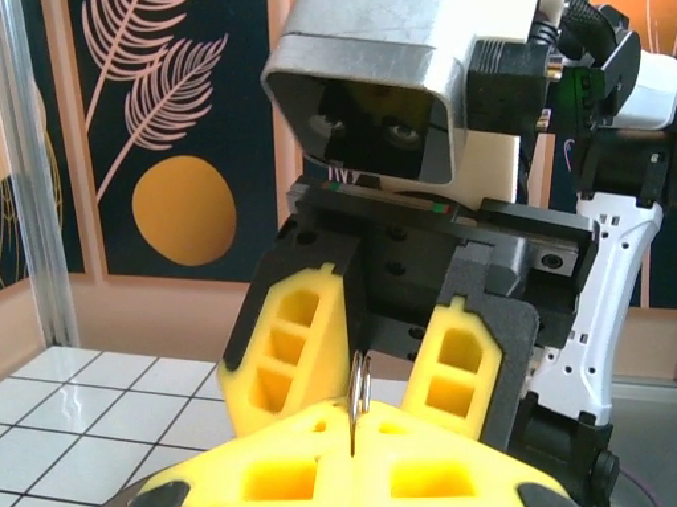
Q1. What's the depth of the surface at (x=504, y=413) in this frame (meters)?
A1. 0.123

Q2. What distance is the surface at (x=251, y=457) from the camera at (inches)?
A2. 2.9

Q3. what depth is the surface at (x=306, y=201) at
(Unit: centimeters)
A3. 16.5

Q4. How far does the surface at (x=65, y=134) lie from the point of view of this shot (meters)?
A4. 0.825

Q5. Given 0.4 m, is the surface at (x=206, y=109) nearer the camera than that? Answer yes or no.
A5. no

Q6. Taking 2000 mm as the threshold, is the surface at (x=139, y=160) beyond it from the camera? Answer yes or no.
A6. no

